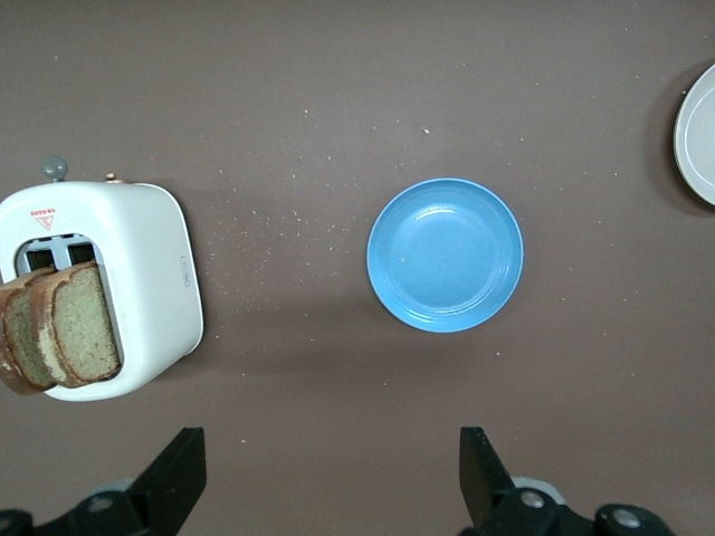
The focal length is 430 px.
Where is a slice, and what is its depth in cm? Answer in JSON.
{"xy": [68, 304], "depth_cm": 37.7}
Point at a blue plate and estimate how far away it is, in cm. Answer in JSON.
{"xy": [445, 246], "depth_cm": 56.4}
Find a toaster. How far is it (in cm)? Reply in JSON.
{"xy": [125, 226], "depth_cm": 42.8}
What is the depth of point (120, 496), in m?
0.108
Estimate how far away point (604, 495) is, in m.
0.625
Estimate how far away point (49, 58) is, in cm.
54.1
